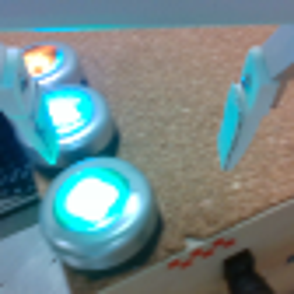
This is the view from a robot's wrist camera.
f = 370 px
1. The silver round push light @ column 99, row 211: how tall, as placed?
The silver round push light @ column 99, row 211 stands 1.6 inches high.
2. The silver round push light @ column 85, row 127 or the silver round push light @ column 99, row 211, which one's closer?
Between the silver round push light @ column 85, row 127 and the silver round push light @ column 99, row 211, the nearer to the camera turns out to be the silver round push light @ column 99, row 211.
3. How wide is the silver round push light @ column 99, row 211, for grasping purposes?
The span of the silver round push light @ column 99, row 211 from edge to edge is 2.4 inches.
